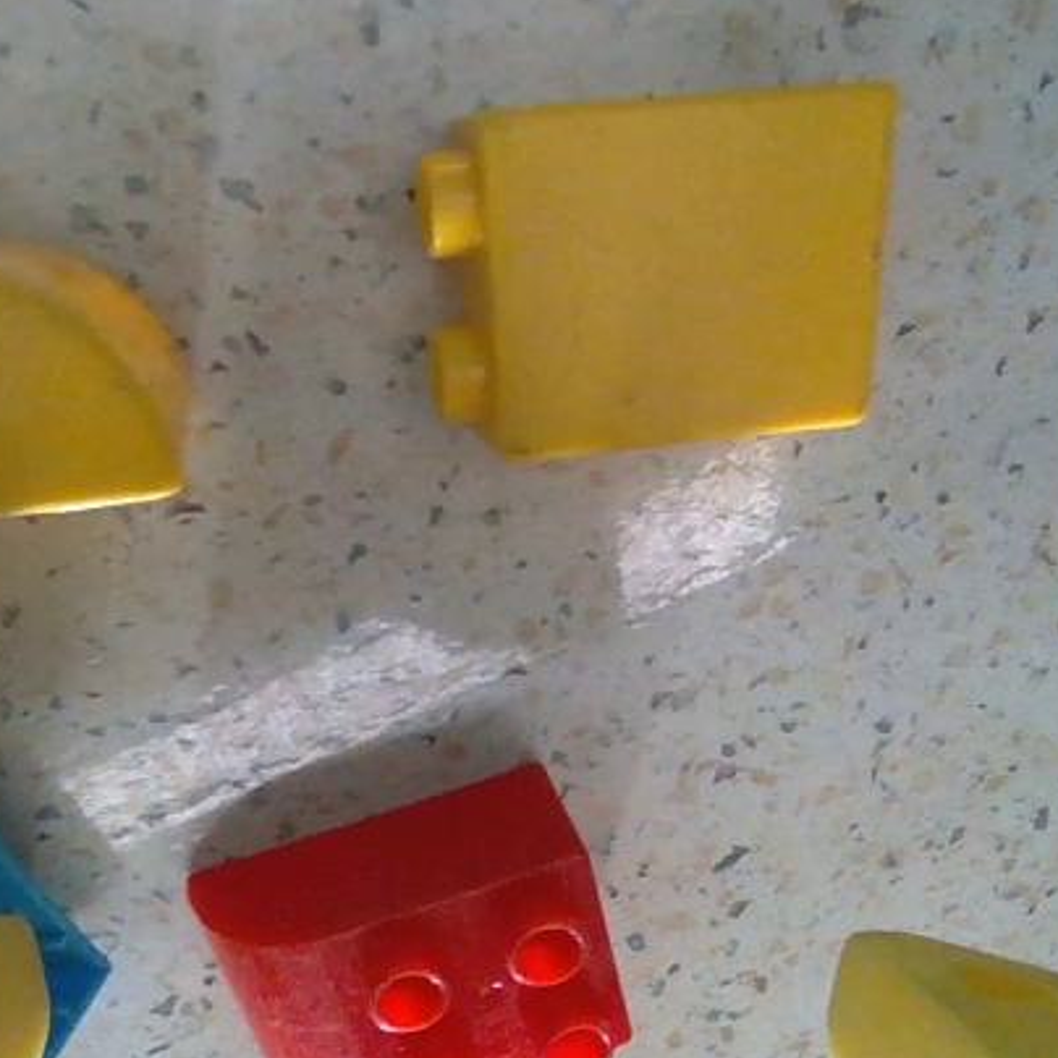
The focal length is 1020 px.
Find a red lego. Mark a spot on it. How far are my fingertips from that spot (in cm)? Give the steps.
Where the fingertips would meet: at (435, 980), depth ≈ 9.3 cm
Red lego: at (417, 946), depth ≈ 11.2 cm
Ahead = object depth - fingertip depth = 11.2 - 9.3 = 1.9 cm
Right of the fingertips ≈ -0.2 cm
Down from the fingertips ≈ 0.3 cm
Distance = sqrt(ahead^2 + right^2 + down^2) = sqrt(1.9^2 + (-0.2)^2 + 0.3^2) = 1.9 cm
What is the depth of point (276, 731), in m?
0.12
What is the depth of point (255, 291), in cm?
10.3
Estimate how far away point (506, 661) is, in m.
0.12
